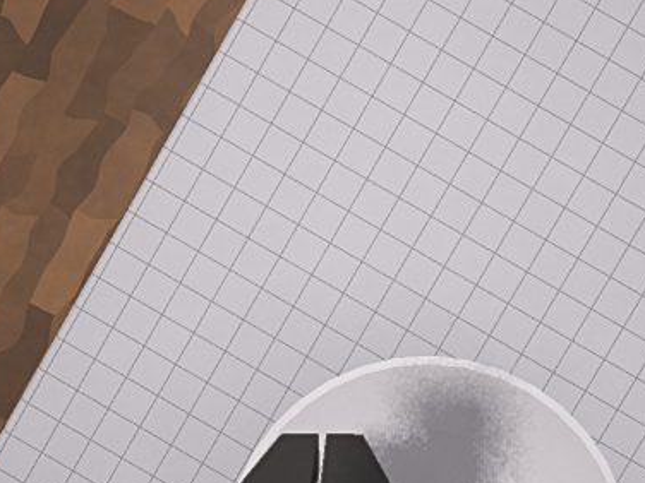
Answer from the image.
greater camera distance (the spot at (64, 137), the spot at (138, 365)): spot at (64, 137)
range to the spot at (371, 59) (cm): 24
viewer distance to the spot at (71, 358) (cm): 25
distance camera to the spot at (318, 158) (cm): 24
Euclidean the spot at (71, 358)–the spot at (138, 365) (cm): 3
line length the spot at (318, 158) to the spot at (371, 59) (cm): 5
